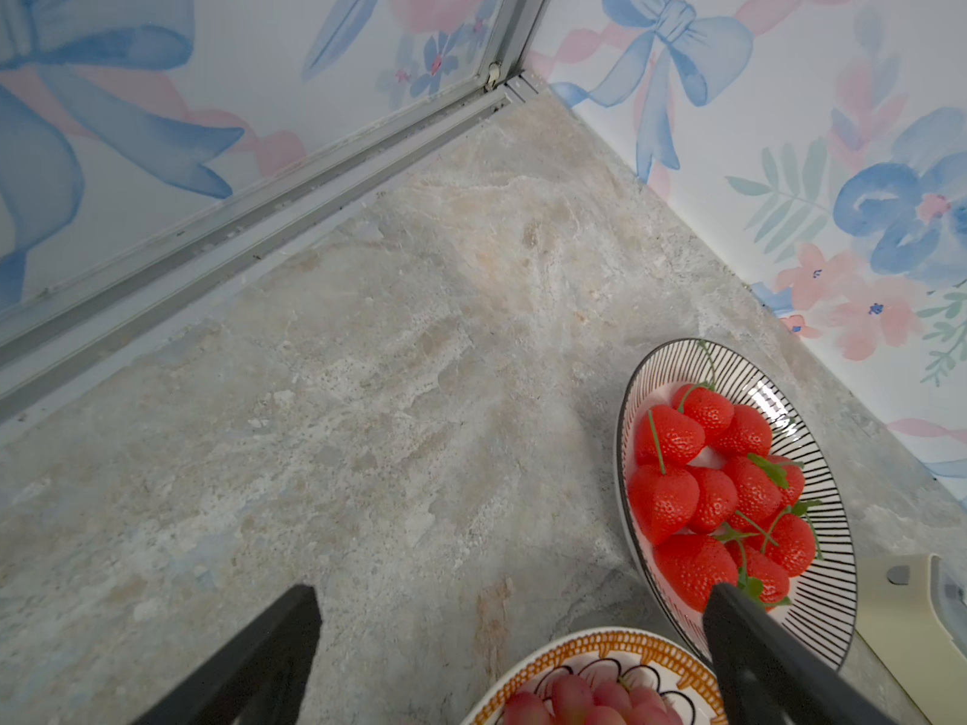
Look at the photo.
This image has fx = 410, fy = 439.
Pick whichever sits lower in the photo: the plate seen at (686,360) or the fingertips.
the fingertips

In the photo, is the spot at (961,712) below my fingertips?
yes

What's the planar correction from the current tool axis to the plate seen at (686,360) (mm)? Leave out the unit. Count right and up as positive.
121, -37

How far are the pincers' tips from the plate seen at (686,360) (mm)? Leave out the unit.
233

